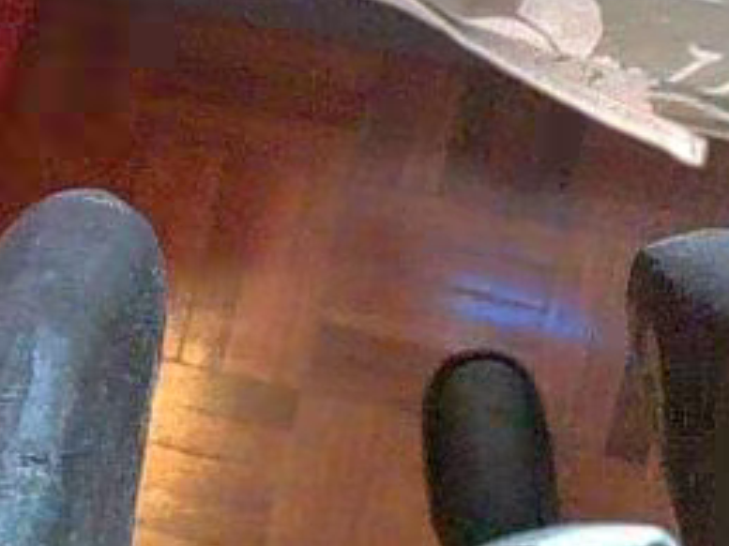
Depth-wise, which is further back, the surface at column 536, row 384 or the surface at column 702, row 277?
The surface at column 536, row 384.
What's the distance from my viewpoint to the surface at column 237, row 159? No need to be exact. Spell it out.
Twenty-six inches.
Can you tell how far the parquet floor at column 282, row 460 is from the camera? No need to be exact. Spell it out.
Twenty-six inches.
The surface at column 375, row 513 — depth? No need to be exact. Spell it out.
Twenty-six inches.
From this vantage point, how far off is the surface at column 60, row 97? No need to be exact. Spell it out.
Twenty-six inches.
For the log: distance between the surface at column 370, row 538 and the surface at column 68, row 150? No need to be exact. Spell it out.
Eleven inches.
